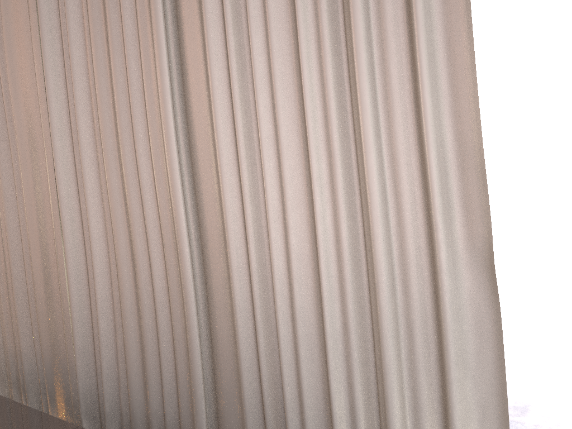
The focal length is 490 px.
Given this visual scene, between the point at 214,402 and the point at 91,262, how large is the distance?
53cm

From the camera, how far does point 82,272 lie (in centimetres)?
143

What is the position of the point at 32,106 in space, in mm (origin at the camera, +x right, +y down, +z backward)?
(-763, -250, -1490)

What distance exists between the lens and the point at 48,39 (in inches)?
54.9

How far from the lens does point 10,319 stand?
1.68 m

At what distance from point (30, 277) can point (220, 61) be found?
102 cm

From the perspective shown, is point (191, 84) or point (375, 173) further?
point (191, 84)

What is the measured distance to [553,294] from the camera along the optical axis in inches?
115

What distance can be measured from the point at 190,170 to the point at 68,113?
50 centimetres

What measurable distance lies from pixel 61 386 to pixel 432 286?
124 centimetres

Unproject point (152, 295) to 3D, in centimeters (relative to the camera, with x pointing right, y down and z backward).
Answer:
(-34, 27, -126)

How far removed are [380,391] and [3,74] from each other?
1449mm

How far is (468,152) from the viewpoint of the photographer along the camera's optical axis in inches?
29.9

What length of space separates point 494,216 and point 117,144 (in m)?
6.29

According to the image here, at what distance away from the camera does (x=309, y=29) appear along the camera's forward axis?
91 centimetres

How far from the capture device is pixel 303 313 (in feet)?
3.17

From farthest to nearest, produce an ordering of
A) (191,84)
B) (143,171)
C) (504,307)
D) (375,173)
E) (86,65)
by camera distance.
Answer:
(504,307)
(86,65)
(143,171)
(191,84)
(375,173)

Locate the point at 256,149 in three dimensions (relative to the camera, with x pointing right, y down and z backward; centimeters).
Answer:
(-6, -8, -103)

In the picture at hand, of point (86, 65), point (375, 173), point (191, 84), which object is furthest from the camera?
point (86, 65)

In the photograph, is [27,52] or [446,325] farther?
[27,52]

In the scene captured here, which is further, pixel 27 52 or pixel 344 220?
pixel 27 52

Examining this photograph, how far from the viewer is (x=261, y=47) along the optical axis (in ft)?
3.17

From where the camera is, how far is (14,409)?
4.34 feet
